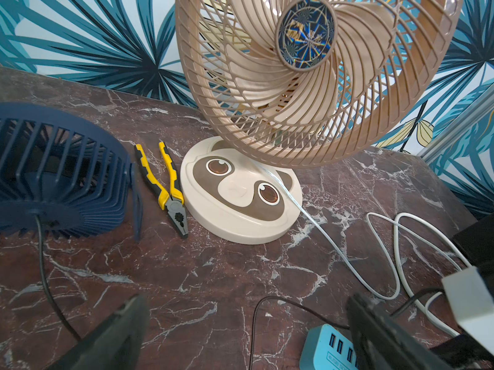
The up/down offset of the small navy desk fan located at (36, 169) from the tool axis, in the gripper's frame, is 2.4 cm up.
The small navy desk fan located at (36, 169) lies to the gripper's left.
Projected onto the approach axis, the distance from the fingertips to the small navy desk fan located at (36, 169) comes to 8.8 cm.
